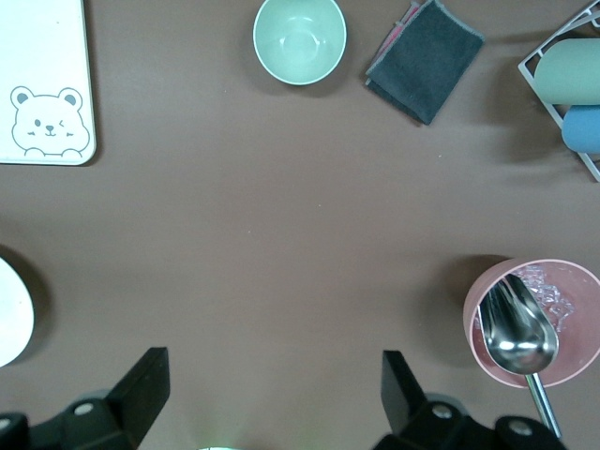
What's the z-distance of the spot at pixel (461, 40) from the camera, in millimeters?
around 495 mm
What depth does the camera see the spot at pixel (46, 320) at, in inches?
around 23.7 in
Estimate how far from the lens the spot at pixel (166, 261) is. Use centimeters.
around 57.7 cm
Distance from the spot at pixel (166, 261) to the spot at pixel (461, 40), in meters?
around 0.542 m
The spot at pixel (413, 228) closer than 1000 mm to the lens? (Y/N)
Y
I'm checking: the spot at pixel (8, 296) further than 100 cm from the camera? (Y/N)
N
